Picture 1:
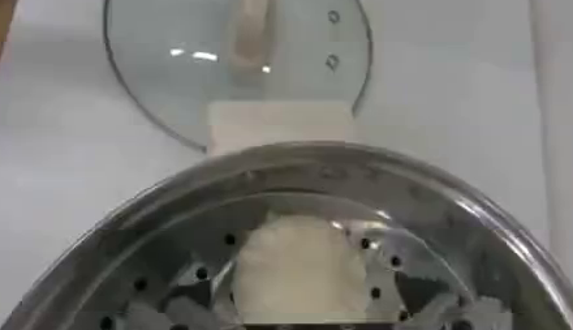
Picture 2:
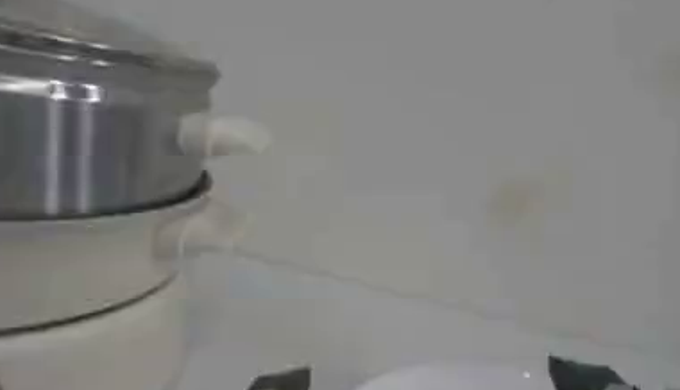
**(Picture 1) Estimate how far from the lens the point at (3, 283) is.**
35.1cm.

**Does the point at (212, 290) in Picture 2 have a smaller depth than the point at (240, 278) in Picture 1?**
No.

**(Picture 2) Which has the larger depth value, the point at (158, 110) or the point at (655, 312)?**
The point at (655, 312).

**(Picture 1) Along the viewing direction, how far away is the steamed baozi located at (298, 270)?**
20.8cm.

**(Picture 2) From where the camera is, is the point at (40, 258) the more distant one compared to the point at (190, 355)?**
No.

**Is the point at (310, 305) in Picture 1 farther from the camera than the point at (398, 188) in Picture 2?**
No.

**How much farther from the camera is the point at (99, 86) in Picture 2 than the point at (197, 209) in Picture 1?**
4.5cm.

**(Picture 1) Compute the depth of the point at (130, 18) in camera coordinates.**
45.3cm.

